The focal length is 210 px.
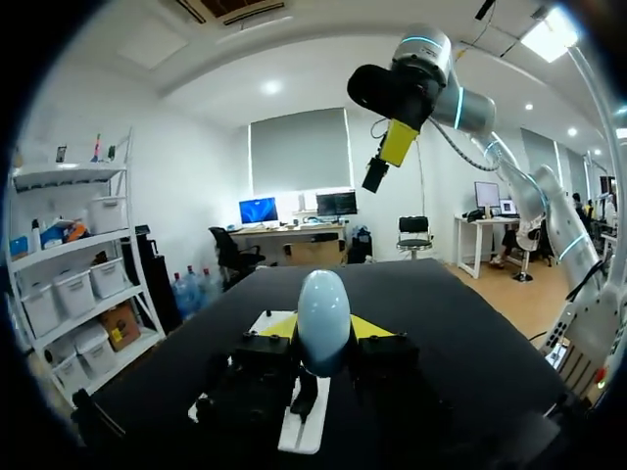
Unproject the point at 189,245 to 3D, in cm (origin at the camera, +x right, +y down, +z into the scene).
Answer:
(-162.1, 7.7, 213.0)

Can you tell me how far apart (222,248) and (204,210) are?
67.0 centimetres

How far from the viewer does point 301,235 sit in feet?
9.026

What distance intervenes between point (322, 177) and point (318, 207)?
1.584 feet

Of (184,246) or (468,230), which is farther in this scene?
(468,230)

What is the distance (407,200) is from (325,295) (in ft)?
9.275

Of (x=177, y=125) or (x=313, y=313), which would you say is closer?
(x=313, y=313)

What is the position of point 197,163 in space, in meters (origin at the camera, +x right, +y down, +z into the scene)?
(-1.656, -1.000, 2.221)

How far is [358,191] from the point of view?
2750mm

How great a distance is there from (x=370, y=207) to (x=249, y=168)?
198.3 cm

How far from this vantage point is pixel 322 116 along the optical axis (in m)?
2.721

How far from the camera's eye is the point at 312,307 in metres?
0.092

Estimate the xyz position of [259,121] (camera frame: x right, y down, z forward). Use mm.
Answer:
(-1056, -1929, 2894)

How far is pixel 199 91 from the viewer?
1.570 metres

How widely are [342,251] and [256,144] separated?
244.7 centimetres

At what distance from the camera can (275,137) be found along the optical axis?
2892 millimetres

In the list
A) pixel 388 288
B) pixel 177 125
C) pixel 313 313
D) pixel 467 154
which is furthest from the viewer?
pixel 467 154

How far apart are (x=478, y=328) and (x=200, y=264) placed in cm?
274.5

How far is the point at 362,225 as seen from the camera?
279.4cm

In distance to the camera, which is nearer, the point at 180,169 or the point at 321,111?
the point at 180,169

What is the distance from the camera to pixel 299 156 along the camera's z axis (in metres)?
2.877

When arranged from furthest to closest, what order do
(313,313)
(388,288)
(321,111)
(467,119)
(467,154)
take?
(321,111) > (467,154) > (388,288) > (467,119) > (313,313)

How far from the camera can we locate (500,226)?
2.328 metres
